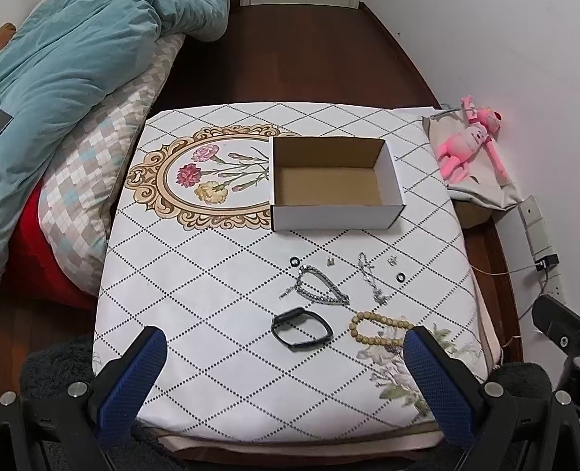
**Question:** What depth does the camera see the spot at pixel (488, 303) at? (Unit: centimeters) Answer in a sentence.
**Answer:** The distance between the lens and the spot at pixel (488, 303) is 81.5 cm.

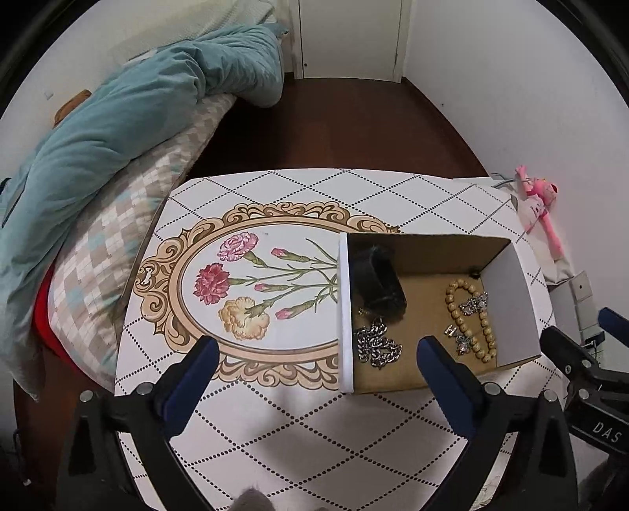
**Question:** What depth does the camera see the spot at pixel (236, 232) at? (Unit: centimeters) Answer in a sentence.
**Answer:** The distance between the lens and the spot at pixel (236, 232) is 27.5 cm.

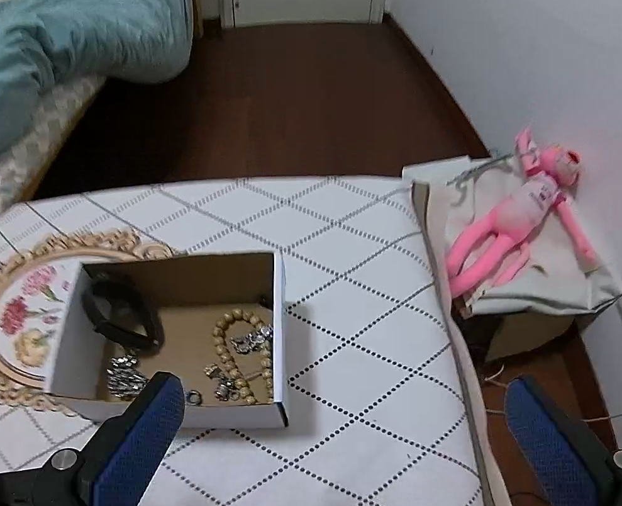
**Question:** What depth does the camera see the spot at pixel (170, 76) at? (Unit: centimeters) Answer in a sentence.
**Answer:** The distance between the lens and the spot at pixel (170, 76) is 123.3 cm.

